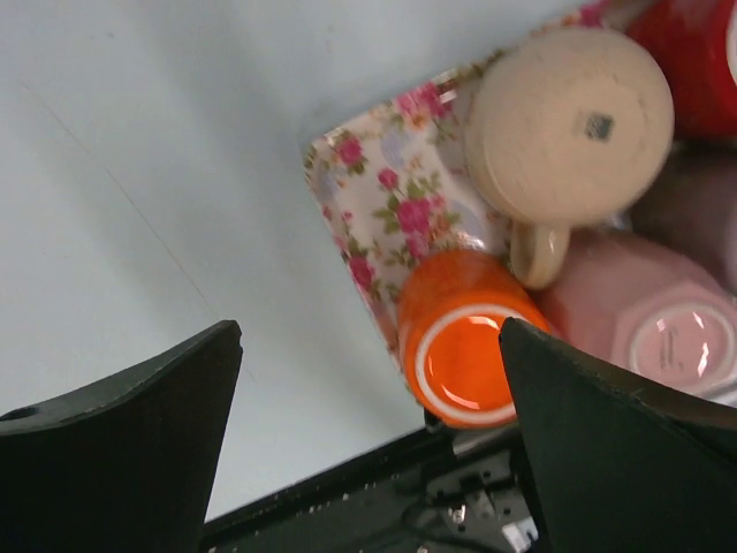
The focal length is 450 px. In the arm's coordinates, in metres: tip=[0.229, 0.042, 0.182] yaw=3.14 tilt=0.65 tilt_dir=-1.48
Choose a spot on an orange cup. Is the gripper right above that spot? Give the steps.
Orange cup: pixel (456, 300)
Going straight down, the gripper lands at: (390, 246)
Gap right in the image ≈ 0.038 m
Gap up in the image ≈ -0.014 m
Image right, in the arm's axes = (cos(yaw), sin(yaw)) = (cos(3.14), sin(3.14)) = (-1.000, 0.002)
Image up, in the arm's axes = (-sin(yaw), cos(yaw)) = (-0.002, -1.000)
Move = gap right × image right + gap up × image up = 0.038 × (-1.000, 0.002) + (-0.014) × (-0.002, -1.000) = (-0.038, 0.014) m
New position = tip + move = (0.229, 0.042) + (-0.038, 0.014) = (0.191, 0.056) m
Distance to move = √((-0.038)² + 0.014²) = 0.040 m
Lined up (within 0.02 m)? 0.040 ≥ 0.02, so no
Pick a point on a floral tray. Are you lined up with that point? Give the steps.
Floral tray: pixel (397, 198)
Going straight down, the gripper lands at: (390, 246)
Gap right in the image ≈ 0.005 m
Gap up in the image ≈ 0.033 m
Image right, in the arm's axes = (cos(yaw), sin(yaw)) = (cos(3.14), sin(3.14)) = (-1.000, 0.002)
Image up, in the arm's axes = (-sin(yaw), cos(yaw)) = (-0.002, -1.000)
Move = gap right × image right + gap up × image up = 0.005 × (-1.000, 0.002) + 0.033 × (-0.002, -1.000) = (-0.005, -0.033) m
New position = tip + move = (0.229, 0.042) + (-0.005, -0.033) = (0.224, 0.009) m
Distance to move = √((-0.005)² + (-0.033)²) = 0.033 m
Lined up (within 0.02 m)? 0.033 ≥ 0.02, so no
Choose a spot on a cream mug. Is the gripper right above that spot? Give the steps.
Cream mug: pixel (569, 131)
Going straight down, the gripper lands at: (390, 246)
Gap right in the image ≈ 0.084 m
Gap up in the image ≈ 0.068 m
Image right, in the arm's axes = (cos(yaw), sin(yaw)) = (cos(3.14), sin(3.14)) = (-1.000, 0.002)
Image up, in the arm's axes = (-sin(yaw), cos(yaw)) = (-0.002, -1.000)
Move = gap right × image right + gap up × image up = 0.084 × (-1.000, 0.002) + 0.068 × (-0.002, -1.000) = (-0.084, -0.068) m
New position = tip + move = (0.229, 0.042) + (-0.084, -0.068) = (0.145, -0.026) m
Distance to move = √((-0.084)² + (-0.068)²) = 0.108 m
Lined up (within 0.02 m)? 0.108 ≥ 0.02, so no
